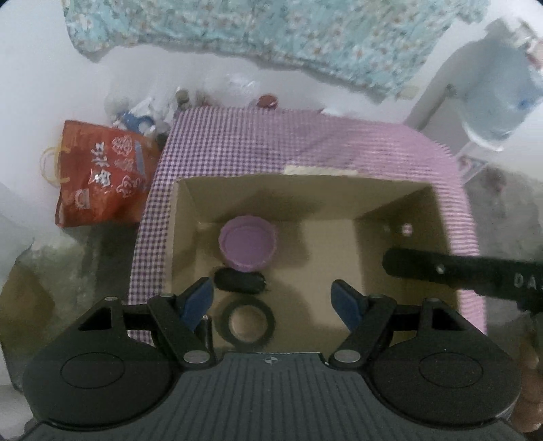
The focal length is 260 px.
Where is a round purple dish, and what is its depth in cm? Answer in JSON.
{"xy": [247, 239], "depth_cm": 31.0}
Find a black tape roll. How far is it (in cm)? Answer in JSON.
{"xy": [223, 326], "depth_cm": 27.5}
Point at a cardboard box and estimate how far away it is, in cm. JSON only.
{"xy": [336, 225], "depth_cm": 34.8}
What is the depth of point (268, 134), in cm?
40.1
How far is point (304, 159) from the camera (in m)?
0.384
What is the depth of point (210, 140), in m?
0.384
